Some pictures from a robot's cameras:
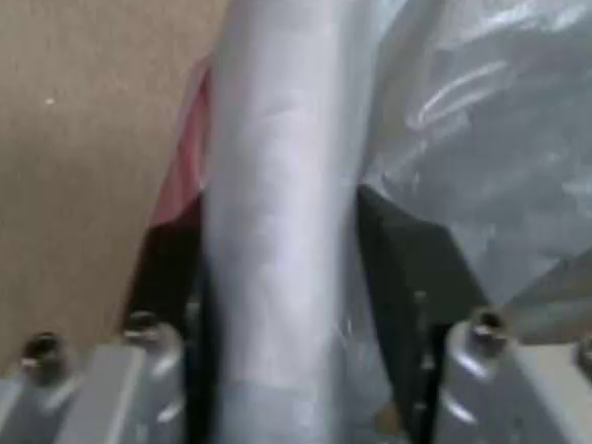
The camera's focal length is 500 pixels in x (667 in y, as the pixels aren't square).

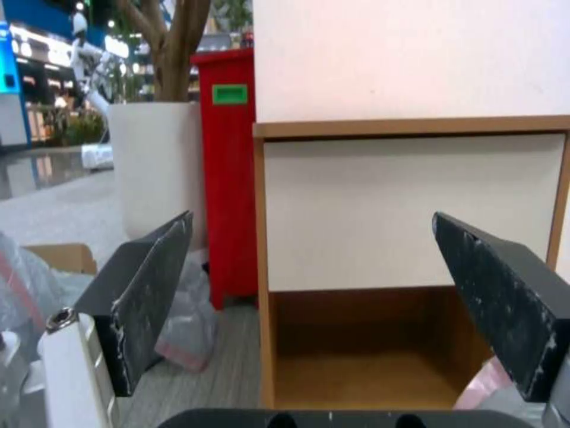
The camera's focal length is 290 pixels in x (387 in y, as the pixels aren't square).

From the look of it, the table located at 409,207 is 354mm from the camera.
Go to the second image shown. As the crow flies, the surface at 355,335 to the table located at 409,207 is 396mm.
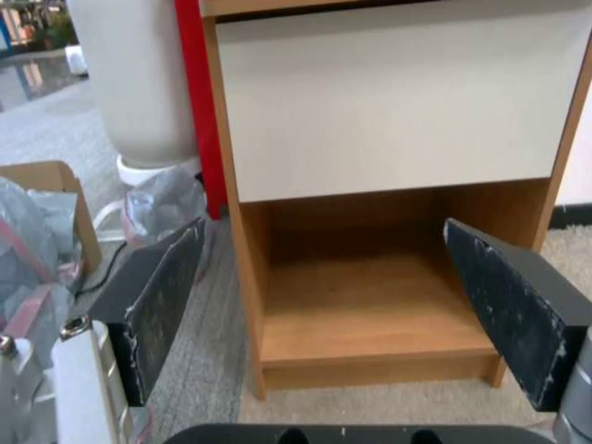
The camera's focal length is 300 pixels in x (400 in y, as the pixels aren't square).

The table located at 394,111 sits 311mm from the camera.
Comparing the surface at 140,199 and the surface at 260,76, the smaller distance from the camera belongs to the surface at 260,76.
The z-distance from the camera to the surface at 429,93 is 303mm.
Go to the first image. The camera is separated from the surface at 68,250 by 331mm.
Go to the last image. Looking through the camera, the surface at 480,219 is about 496mm away.
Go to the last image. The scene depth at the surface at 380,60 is 291mm.
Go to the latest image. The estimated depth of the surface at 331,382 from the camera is 485mm.
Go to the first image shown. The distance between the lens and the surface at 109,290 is 336mm.
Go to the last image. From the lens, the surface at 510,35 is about 282mm away.
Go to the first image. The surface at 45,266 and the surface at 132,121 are 106mm apart.
